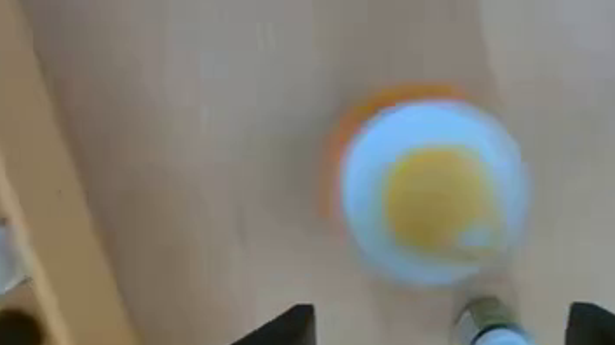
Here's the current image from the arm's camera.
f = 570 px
What's the camera depth reading for the spot at (507, 323) (cm)? Tell me briefly.
The spot at (507, 323) is at a depth of 18.0 cm.
Depth reading at the spot at (44, 49) (cm)? Tell me briefly.
The spot at (44, 49) lies at roughly 19.2 cm from the camera.
Find the depth of the spot at (307, 262). Report lengths in cm. Tell me briefly.
The spot at (307, 262) appears at a camera distance of 19.2 cm.
How far is the spot at (128, 56) to the spot at (507, 323) (cm)? Tell me briefly.
Taking depth into account, the spot at (128, 56) and the spot at (507, 323) are 15.2 cm apart.
